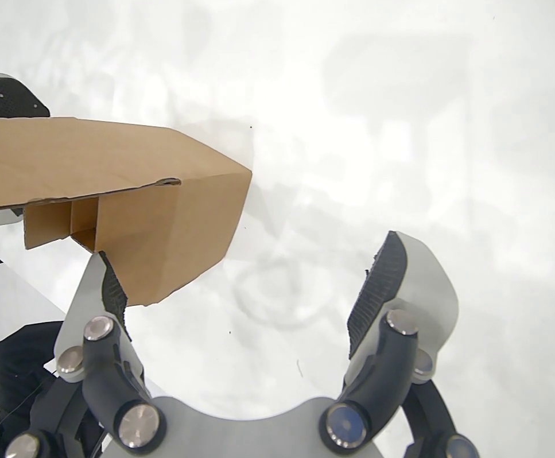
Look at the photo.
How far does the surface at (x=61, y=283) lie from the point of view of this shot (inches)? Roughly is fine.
13
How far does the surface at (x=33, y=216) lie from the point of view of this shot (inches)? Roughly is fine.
6
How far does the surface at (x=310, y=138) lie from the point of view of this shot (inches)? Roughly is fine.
7
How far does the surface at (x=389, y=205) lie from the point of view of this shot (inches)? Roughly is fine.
7
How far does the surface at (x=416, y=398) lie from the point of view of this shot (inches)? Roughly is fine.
3
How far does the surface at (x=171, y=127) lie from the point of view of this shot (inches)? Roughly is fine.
9
